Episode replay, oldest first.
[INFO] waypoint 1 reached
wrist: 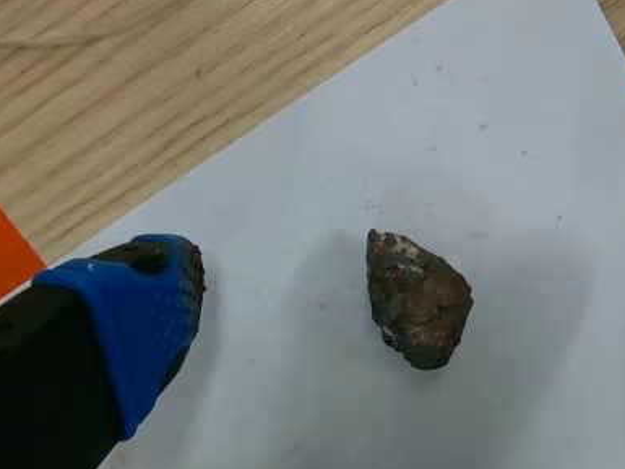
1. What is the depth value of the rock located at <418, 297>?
about 0.110 m
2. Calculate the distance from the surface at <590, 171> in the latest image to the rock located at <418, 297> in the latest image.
about 0.047 m
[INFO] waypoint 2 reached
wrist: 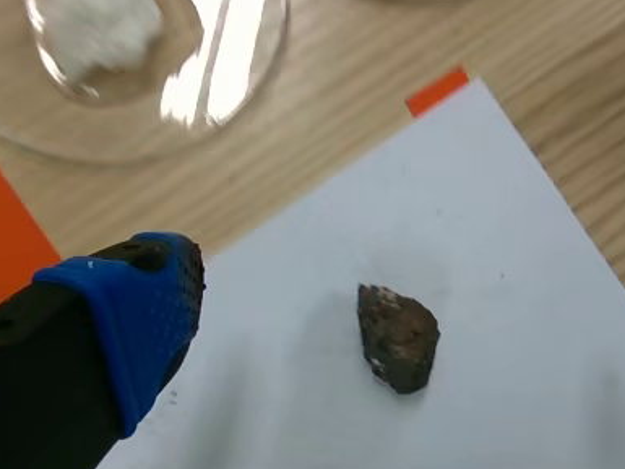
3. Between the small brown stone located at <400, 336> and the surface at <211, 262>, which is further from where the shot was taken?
the surface at <211, 262>
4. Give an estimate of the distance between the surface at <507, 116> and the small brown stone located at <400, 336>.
about 0.072 m
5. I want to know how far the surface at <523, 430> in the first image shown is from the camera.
about 0.134 m
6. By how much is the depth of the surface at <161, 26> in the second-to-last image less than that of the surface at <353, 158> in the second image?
0.049 m
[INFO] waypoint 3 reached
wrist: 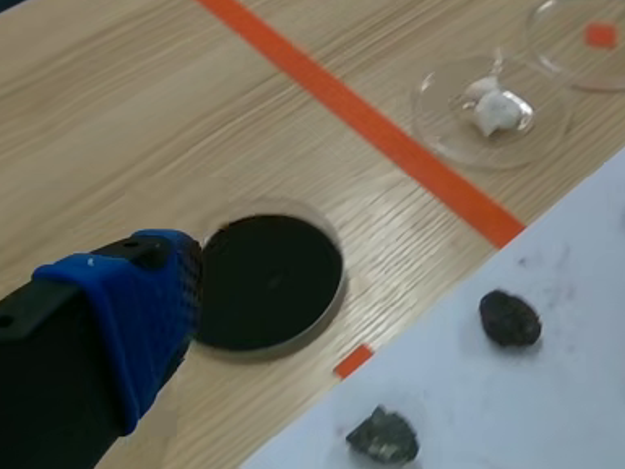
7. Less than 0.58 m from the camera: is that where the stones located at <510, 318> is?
yep
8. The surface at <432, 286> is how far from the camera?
about 0.304 m
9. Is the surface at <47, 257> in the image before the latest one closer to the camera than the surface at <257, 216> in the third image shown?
yep
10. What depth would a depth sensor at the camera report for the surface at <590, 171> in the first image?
about 0.125 m
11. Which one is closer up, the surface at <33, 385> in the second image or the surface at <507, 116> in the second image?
the surface at <33, 385> in the second image
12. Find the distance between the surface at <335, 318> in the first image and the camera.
about 0.131 m
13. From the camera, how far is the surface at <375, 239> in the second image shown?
about 0.170 m
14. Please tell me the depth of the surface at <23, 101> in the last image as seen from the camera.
about 0.436 m
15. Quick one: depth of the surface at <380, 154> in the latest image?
about 0.359 m
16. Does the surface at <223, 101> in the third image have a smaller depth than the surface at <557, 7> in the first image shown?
nope
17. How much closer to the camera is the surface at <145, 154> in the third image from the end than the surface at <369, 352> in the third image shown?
0.162 m
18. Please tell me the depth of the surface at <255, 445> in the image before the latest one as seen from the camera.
about 0.162 m
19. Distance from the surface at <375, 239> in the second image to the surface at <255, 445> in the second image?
about 0.061 m
